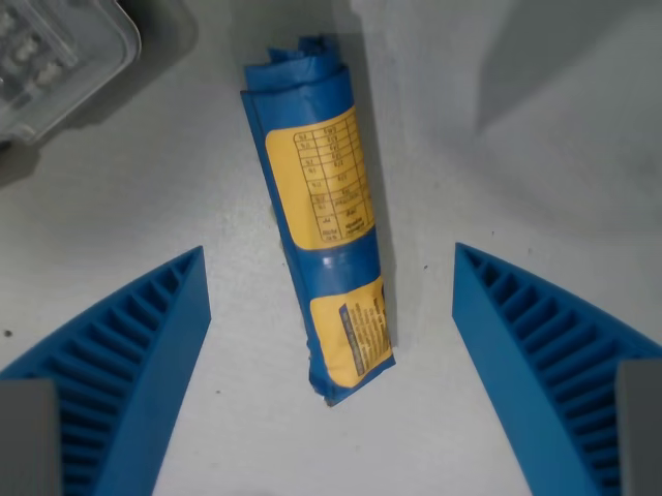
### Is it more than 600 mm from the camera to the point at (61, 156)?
no

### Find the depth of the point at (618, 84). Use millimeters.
approx. 243 mm

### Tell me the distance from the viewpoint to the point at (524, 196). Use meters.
approx. 0.264 m

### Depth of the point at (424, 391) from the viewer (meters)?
approx. 0.311 m

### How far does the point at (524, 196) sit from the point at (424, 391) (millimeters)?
approx. 109 mm

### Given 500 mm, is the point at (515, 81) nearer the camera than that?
yes

